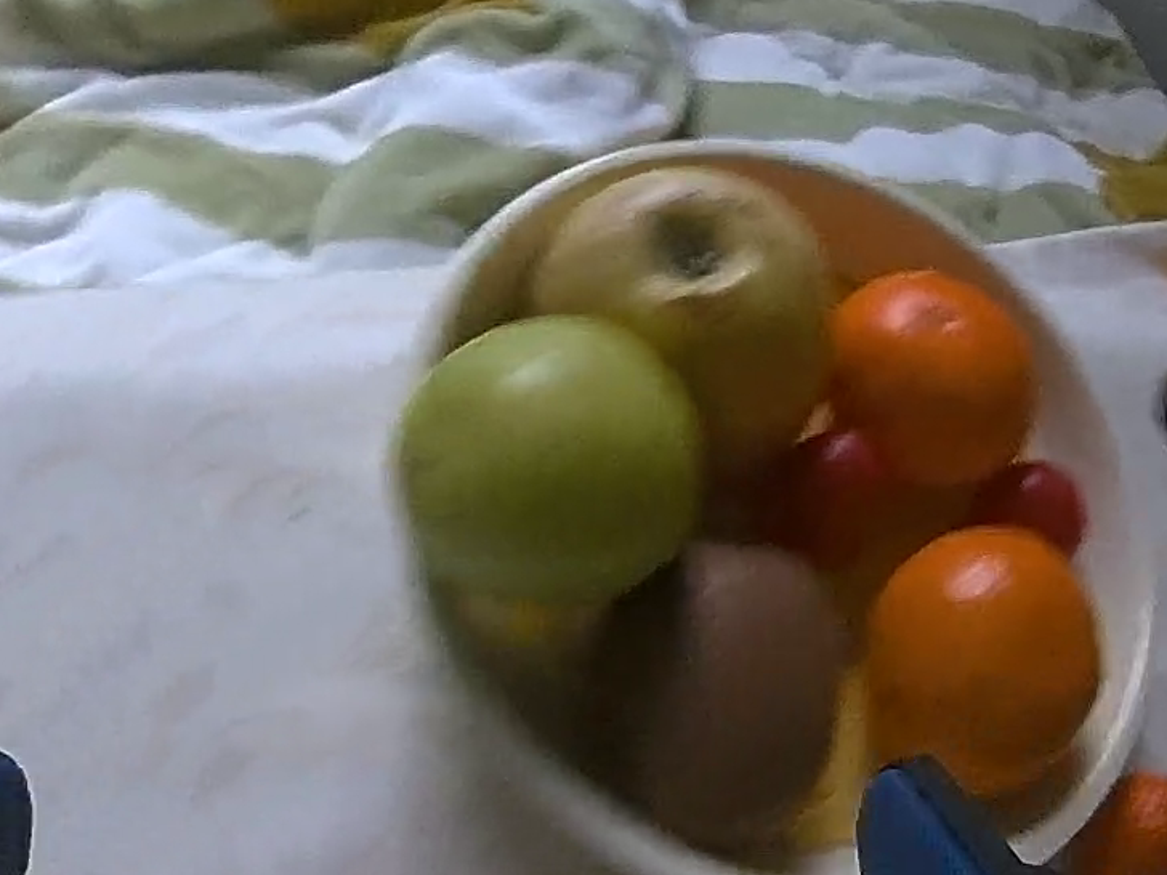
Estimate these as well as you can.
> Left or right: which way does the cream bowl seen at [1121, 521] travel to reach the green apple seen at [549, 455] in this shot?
Left.
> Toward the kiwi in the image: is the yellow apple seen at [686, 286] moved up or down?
Down.
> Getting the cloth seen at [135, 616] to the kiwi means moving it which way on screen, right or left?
Right.
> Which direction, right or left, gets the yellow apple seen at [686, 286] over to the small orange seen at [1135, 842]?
Right.
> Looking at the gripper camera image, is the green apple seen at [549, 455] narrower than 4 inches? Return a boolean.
True
